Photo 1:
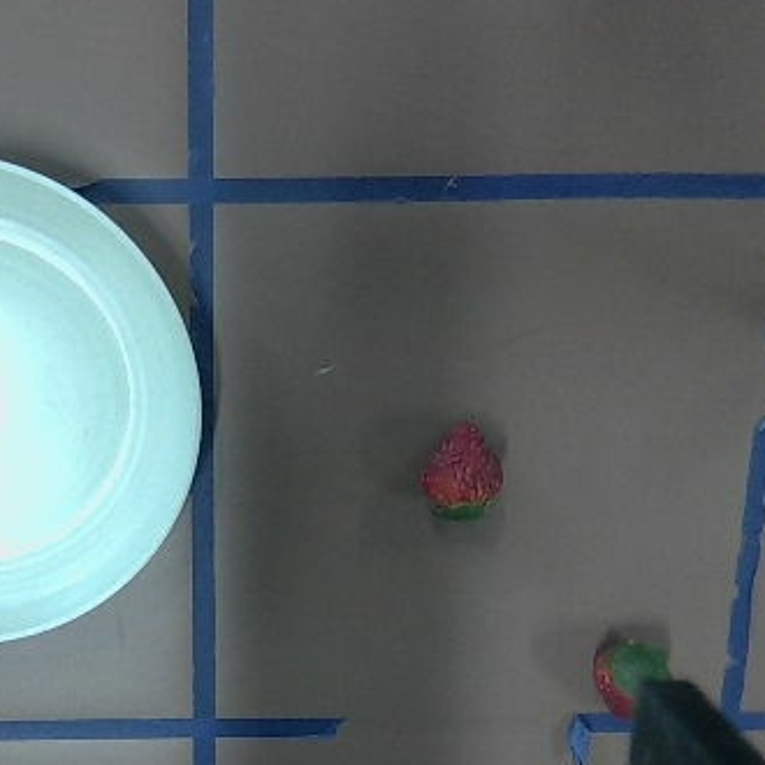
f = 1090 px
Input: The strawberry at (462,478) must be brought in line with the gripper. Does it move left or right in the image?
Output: left
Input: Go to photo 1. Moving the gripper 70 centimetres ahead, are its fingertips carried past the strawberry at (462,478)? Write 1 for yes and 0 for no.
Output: 1
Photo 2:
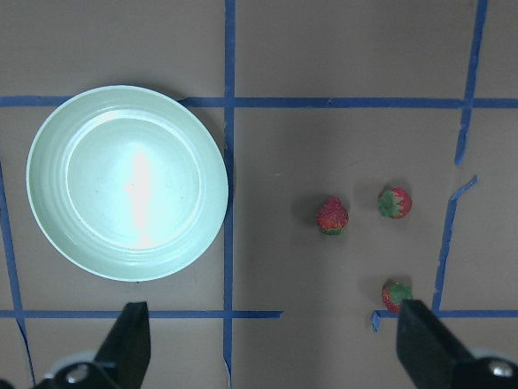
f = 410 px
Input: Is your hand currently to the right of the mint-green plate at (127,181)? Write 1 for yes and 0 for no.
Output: 1
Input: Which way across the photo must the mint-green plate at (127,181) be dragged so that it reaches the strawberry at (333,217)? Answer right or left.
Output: right
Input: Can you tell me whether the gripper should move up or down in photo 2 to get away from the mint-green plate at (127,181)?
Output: down
